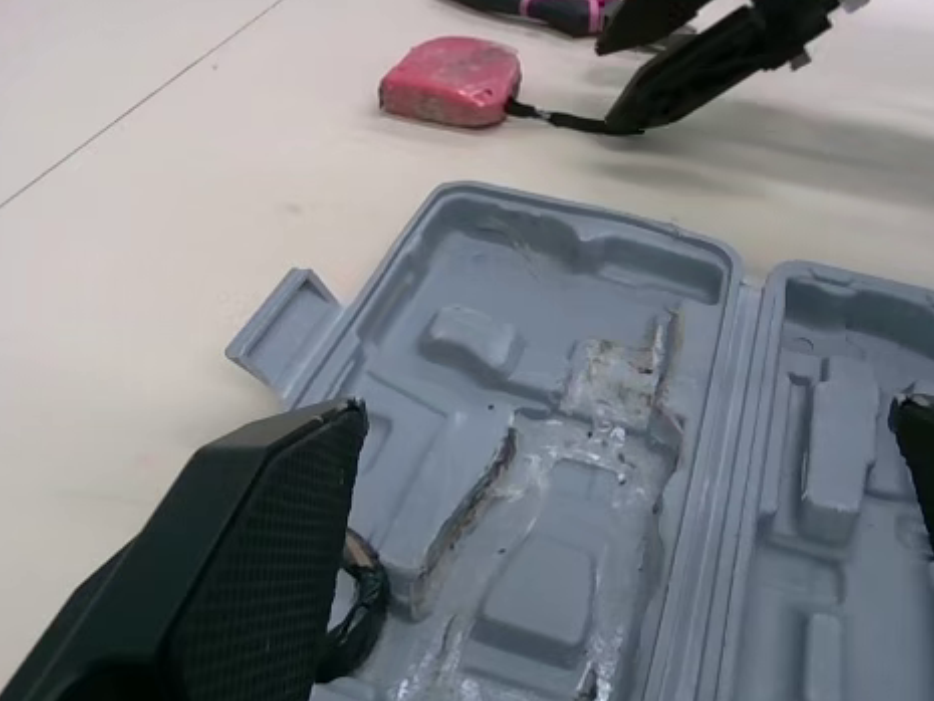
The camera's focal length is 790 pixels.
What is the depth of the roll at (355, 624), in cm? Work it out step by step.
Actual span ≈ 3.0 cm
Opposite edges: (344, 675), (372, 549)
Span in pixels = √((372 − 344)² + (675 − 549)²) = 129 px
Depth = focal length × actual span ÷ span in pixels = 790 × 3.0 ÷ 129 = 18.4 cm
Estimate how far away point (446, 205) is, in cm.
29.6
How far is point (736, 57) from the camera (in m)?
0.330
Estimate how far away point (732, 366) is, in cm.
25.3
